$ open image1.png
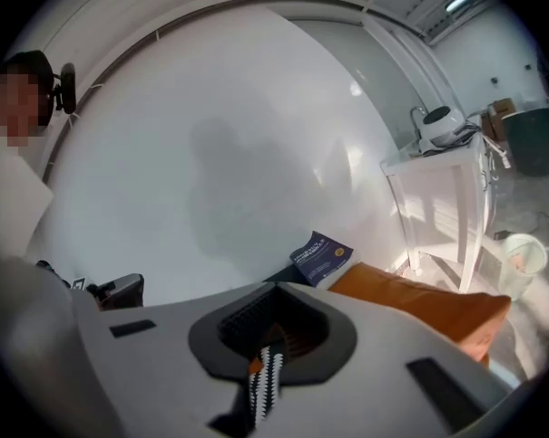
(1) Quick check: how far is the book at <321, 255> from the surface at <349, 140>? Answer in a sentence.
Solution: It's about 585 millimetres.
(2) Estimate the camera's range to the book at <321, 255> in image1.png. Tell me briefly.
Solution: Roughly 473 millimetres from the viewpoint.
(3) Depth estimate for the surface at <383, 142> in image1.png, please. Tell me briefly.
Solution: Close to 611 millimetres.
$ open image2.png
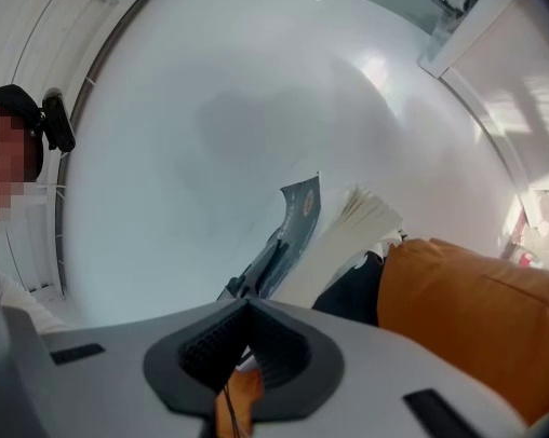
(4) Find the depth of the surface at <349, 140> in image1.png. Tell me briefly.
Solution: About 591 millimetres from the camera.
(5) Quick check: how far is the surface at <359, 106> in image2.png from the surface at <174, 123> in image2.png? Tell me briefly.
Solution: Best guess: 534 millimetres.
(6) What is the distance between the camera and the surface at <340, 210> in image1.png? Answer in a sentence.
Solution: That's 622 millimetres.
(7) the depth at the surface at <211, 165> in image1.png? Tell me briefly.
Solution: 543 millimetres or so.
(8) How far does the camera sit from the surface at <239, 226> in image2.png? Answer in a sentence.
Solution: Its depth is about 430 millimetres.
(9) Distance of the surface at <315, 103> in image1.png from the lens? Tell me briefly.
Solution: 554 millimetres or so.
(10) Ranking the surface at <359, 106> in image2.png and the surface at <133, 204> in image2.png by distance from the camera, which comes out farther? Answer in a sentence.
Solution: The surface at <133, 204> in image2.png lies farther out.
